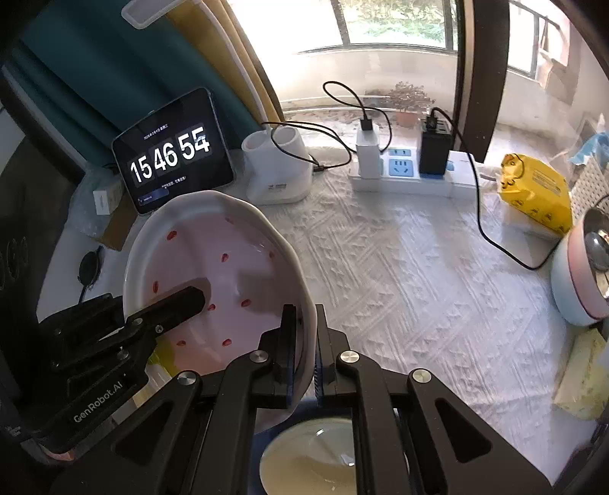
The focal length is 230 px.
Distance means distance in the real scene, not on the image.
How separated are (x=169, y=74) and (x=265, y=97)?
0.541 feet

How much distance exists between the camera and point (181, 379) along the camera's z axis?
0.061 m

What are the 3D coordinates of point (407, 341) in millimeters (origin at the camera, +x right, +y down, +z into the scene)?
(109, 95, 211)

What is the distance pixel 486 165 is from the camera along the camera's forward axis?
0.266 metres

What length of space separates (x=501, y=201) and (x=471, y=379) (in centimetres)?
23.7

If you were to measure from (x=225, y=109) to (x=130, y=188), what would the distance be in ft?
0.860

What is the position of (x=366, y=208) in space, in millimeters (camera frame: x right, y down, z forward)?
(85, -53, 296)

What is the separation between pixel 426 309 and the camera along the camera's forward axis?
220 millimetres

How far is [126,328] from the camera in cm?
9.4

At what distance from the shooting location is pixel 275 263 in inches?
5.28

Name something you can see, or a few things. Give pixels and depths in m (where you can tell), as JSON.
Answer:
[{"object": "white charging stand", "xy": [278, 171], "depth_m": 0.330}, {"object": "tablet clock", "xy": [173, 159], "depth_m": 0.348}, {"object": "yellow packet", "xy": [537, 197]}, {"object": "cream bowl", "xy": [316, 453]}, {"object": "power strip", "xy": [407, 171], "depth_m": 0.276}, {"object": "white textured tablecloth", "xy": [400, 273], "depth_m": 0.247}]

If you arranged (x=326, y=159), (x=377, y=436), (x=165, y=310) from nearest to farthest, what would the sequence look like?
(x=377, y=436) < (x=165, y=310) < (x=326, y=159)

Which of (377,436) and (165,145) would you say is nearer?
(377,436)

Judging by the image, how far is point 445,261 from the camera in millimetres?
236

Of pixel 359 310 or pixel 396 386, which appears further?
pixel 359 310

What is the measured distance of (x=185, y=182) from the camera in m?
0.372

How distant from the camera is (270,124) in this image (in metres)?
0.320

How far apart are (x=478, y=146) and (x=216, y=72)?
462 millimetres
